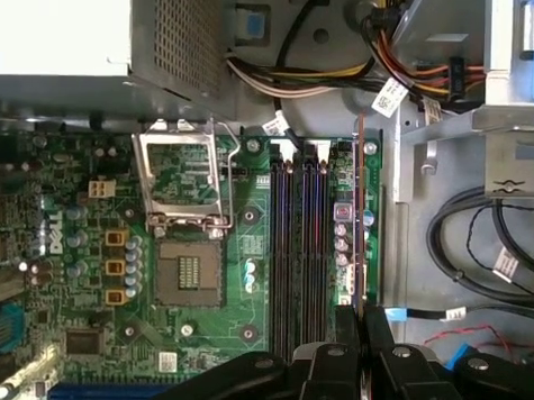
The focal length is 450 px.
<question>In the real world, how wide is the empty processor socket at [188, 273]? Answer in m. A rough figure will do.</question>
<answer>around 0.04 meters</answer>
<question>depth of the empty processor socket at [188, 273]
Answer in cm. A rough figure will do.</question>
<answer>around 28 centimeters</answer>
